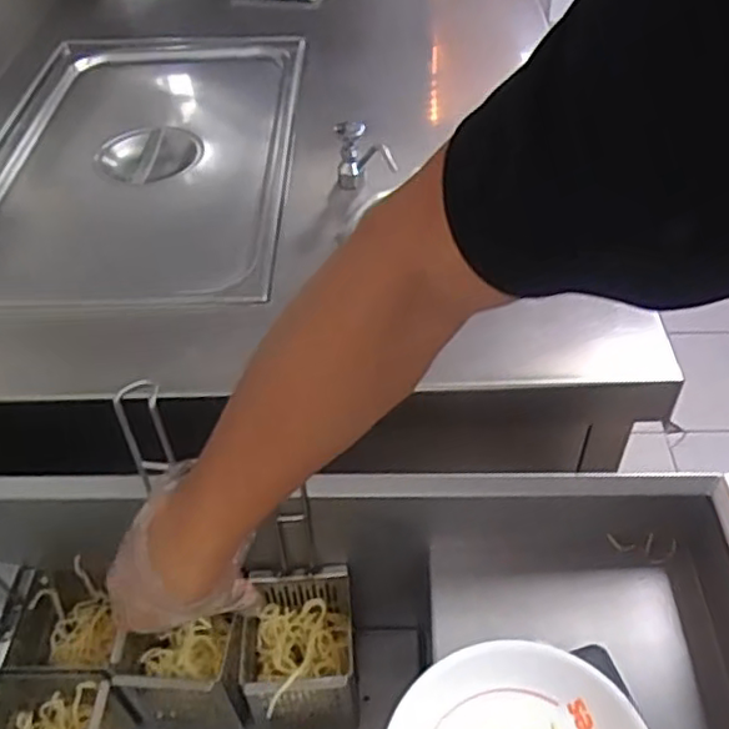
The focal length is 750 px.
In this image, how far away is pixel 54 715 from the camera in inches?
25.62

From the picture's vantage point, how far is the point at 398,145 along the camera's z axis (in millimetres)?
1759

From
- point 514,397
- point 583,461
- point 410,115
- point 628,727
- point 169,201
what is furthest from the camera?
point 410,115

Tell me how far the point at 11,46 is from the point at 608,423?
1267 millimetres

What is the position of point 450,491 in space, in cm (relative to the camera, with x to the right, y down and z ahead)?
(6.7, 9.8, 57.9)

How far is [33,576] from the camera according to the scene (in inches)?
26.22

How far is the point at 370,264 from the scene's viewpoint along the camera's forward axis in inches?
14.42

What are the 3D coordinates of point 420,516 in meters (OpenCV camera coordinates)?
(0.045, 0.120, 0.595)

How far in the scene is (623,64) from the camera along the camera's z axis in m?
0.279

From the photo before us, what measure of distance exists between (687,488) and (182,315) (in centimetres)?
44.1

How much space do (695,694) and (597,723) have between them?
0.393 ft

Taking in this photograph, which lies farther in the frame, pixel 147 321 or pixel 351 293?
pixel 147 321

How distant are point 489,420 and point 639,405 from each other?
0.123 metres

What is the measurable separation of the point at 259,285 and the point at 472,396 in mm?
230

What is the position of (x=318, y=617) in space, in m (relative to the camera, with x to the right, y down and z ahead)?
(-0.040, 0.228, 0.684)

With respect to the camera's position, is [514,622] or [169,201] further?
[169,201]

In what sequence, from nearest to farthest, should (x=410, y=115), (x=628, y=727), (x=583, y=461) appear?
(x=628, y=727)
(x=583, y=461)
(x=410, y=115)

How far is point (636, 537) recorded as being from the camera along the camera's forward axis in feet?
2.025

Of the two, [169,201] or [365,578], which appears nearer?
[365,578]

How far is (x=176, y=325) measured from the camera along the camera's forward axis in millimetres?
662

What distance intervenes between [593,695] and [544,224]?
1.139 feet

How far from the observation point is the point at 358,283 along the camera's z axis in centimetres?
37.1

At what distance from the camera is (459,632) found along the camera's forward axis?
59.9 cm
